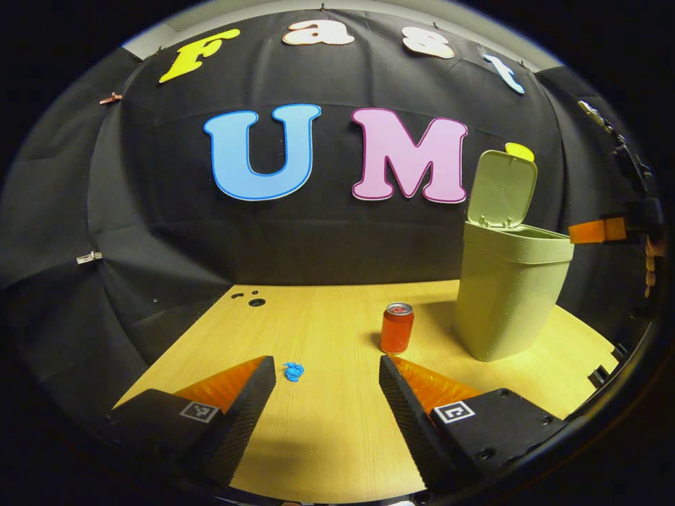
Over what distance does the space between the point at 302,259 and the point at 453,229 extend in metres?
0.508

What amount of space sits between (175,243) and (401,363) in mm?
793

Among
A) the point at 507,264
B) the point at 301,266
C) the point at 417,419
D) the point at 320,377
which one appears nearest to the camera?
the point at 417,419

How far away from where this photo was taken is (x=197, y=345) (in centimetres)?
41.0

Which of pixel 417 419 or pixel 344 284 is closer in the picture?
pixel 417 419

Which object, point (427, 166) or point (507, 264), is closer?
point (507, 264)

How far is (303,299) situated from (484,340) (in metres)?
0.523

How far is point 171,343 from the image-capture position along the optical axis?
0.614 metres

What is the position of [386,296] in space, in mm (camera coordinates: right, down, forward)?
(155, 155, 683)

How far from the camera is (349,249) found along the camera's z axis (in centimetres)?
69.3

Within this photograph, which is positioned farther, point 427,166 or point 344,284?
point 344,284

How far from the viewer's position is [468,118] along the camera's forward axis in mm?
495

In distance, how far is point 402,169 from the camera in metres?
0.579

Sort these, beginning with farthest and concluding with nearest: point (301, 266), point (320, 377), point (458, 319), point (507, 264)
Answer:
point (301, 266) → point (458, 319) → point (320, 377) → point (507, 264)

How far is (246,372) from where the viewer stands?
11.4cm

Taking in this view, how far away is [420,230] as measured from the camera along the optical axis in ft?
2.208

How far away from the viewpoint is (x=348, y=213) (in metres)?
0.641

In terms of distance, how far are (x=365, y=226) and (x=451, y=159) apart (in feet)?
1.187

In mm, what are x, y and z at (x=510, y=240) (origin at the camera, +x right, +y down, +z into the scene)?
(275, -24, 278)

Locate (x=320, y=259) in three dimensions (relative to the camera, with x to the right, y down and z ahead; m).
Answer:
(-0.054, 0.024, 0.708)

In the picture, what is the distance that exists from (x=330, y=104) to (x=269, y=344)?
720 millimetres

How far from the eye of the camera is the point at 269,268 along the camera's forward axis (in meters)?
0.715

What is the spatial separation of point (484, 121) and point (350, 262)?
71.3cm
